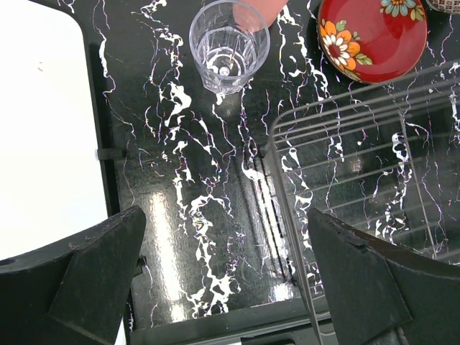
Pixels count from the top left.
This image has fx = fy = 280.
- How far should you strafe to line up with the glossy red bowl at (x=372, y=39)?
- Right: 200 millimetres.
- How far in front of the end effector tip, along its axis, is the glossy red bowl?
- 320 millimetres.
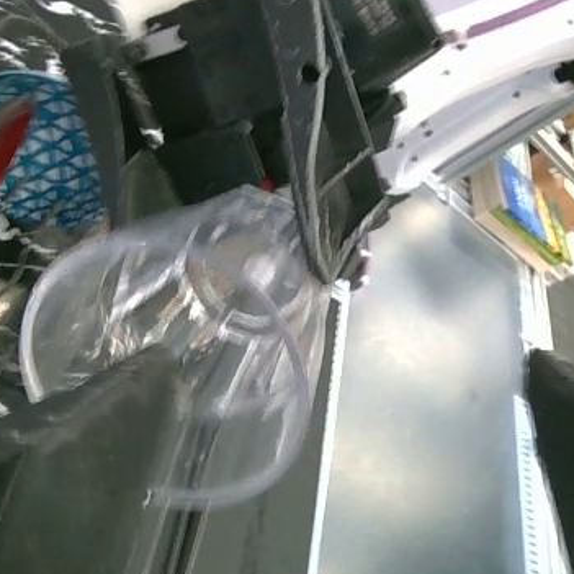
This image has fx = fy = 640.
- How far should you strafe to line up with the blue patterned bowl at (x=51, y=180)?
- Left: 234 millimetres.
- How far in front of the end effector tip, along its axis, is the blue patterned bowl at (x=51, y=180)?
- 287 millimetres.
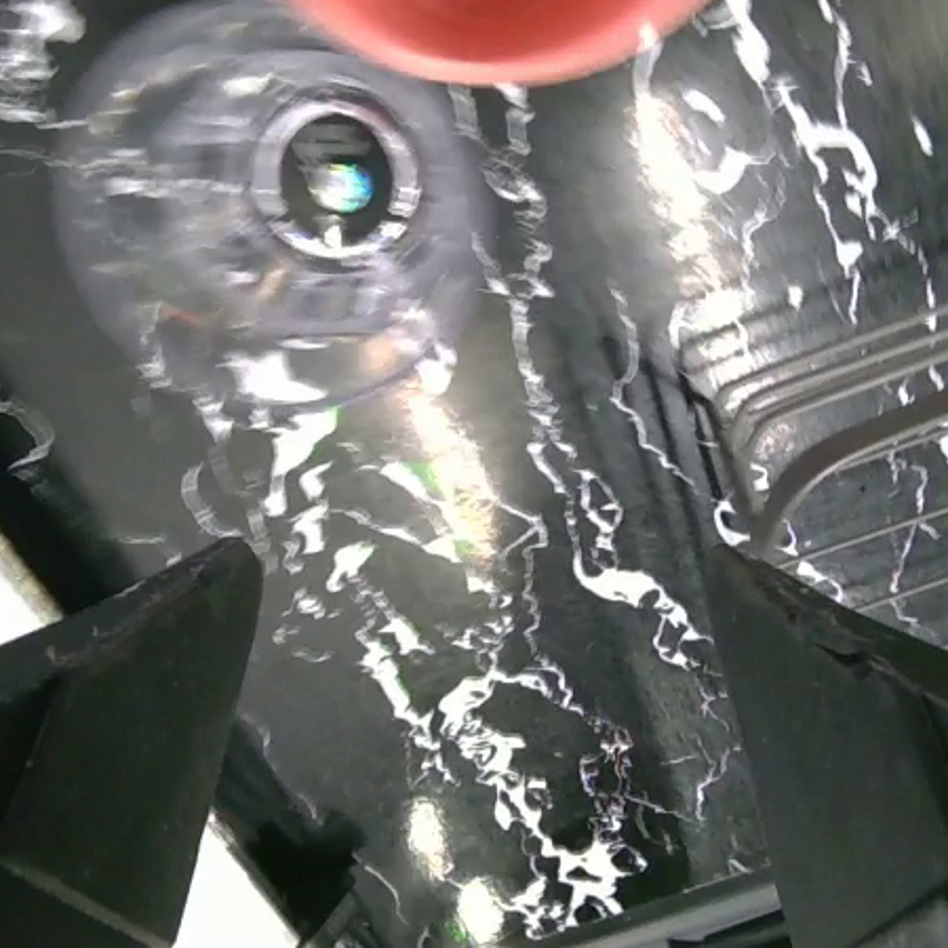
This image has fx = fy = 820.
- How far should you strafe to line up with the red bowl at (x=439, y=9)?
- Left: 15 millimetres.
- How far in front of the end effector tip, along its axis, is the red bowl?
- 161 millimetres.
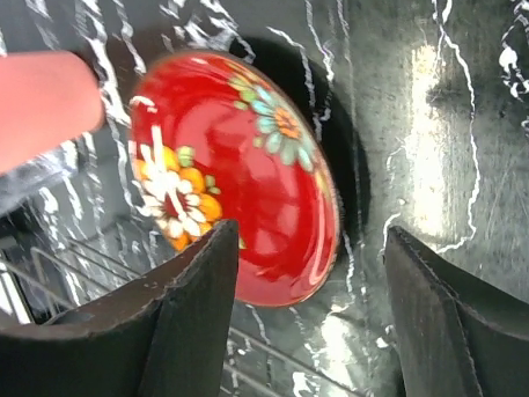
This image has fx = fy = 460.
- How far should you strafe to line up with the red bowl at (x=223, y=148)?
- Left: 50 millimetres.
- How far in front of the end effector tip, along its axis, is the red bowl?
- 100 millimetres.
